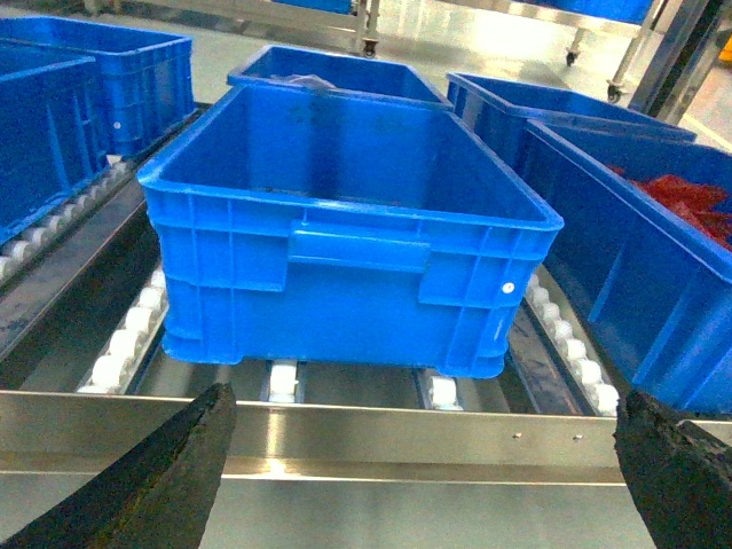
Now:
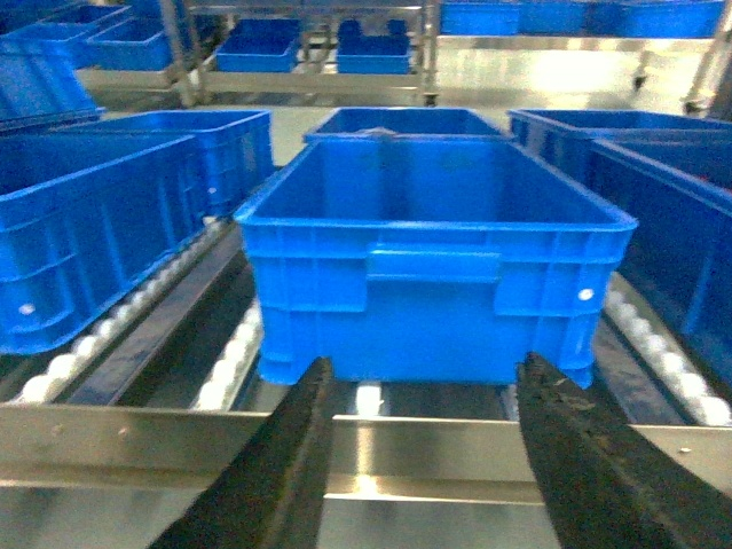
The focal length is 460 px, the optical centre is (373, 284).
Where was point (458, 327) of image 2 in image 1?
[381, 312]
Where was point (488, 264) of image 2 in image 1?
[417, 253]
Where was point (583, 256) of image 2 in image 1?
[511, 251]
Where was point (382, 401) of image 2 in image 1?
[297, 381]
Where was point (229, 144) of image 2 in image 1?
[140, 74]
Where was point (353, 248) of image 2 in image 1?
[274, 224]
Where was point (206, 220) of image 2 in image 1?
[110, 159]
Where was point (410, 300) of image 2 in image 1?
[333, 283]
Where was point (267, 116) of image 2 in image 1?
[188, 43]
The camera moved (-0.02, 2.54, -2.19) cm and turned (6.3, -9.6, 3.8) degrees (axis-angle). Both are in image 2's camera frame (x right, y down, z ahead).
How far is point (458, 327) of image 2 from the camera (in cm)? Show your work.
Same point in image 1: (381, 312)
Lens distortion: small
With the camera's turn undone = (381, 312) rotated by (-6.3, 9.6, -3.8) degrees = (463, 361)
Parallax in y = 361 - 327 = 34 px
Pixels from centre = 361 - 284 = 77 px
Depth = (focal length * move down - pixels from centre * move ahead) / parallax = (460 * 2.54 - 77 * (-2.19)) / 34 = (1168.4 - (-168.63)) / 34 = 1337.03 / 34 = 39.3 cm
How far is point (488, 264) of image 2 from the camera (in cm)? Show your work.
Same point in image 1: (417, 253)
Lens distortion: small
With the camera's turn undone = (417, 253) rotated by (-6.3, 9.6, -3.8) degrees = (496, 298)
Parallax in y = 298 - 264 = 34 px
Pixels from centre = 298 - 284 = 14 px
Depth = (focal length * move down - pixels from centre * move ahead) / parallax = (460 * 2.54 - 14 * (-2.19)) / 34 = (1168.4 - (-30.66)) / 34 = 1199.06 / 34 = 35.3 cm
